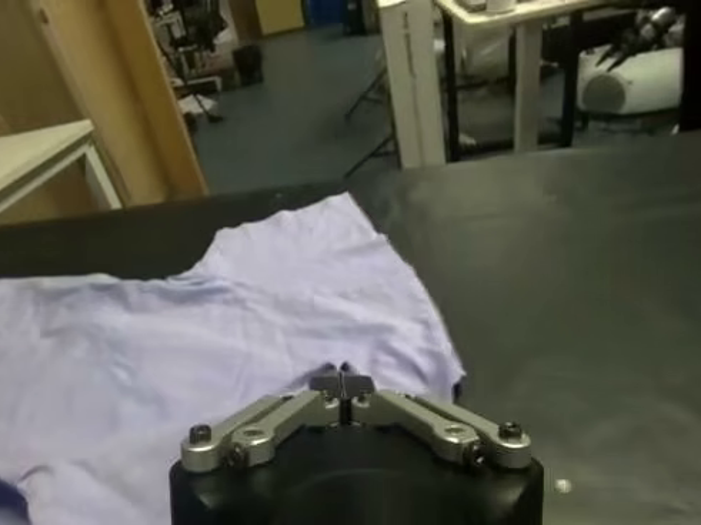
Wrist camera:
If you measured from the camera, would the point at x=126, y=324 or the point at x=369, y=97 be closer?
the point at x=126, y=324
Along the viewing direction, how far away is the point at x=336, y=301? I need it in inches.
~14.5 in
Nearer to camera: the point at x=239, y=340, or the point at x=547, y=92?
the point at x=239, y=340
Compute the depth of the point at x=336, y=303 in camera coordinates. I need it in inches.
~14.5 in
